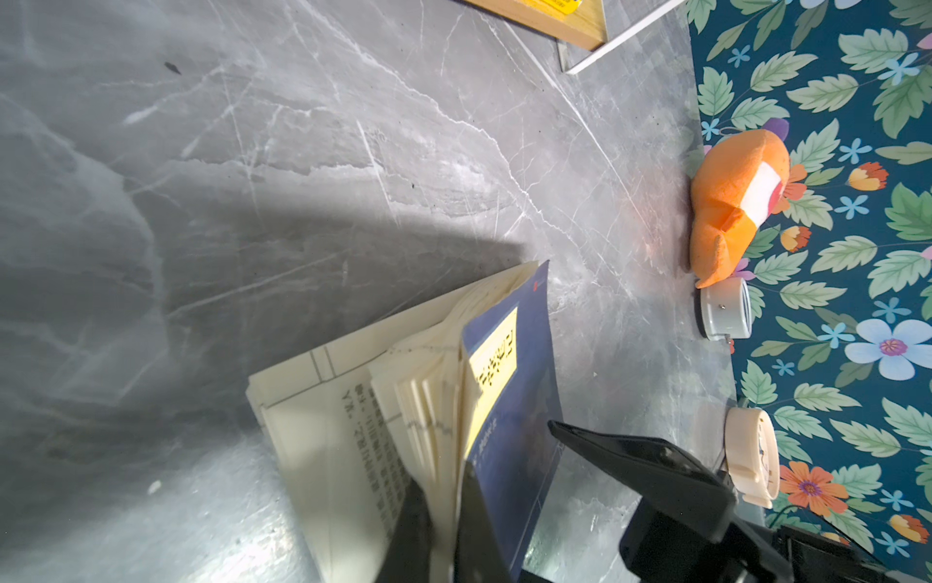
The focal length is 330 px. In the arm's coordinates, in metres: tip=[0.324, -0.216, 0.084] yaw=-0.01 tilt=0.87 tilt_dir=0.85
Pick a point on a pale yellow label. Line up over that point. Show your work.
Pale yellow label: pixel (493, 361)
Where the gripper would land: (348, 434)
Error right in the image: about 0.039 m
Error up in the image: about 0.030 m
Image right, in the arm's axes = (cos(yaw), sin(yaw)) = (cos(-0.01), sin(-0.01)) = (1.000, -0.010)
Image up, in the arm's axes = (-sin(yaw), cos(yaw)) = (0.010, 1.000)
Move = error right * image right + error up * image up = 0.039 * (1.000, -0.010) + 0.030 * (0.010, 1.000) = (0.039, 0.030) m
Goal = tip + move = (0.324, -0.216) + (0.039, 0.030) = (0.363, -0.186) m
Length of the move = sqrt(0.039^2 + 0.030^2) = 0.049 m
Lined up before moving (within 0.02 m)? 0.049 >= 0.02, so no
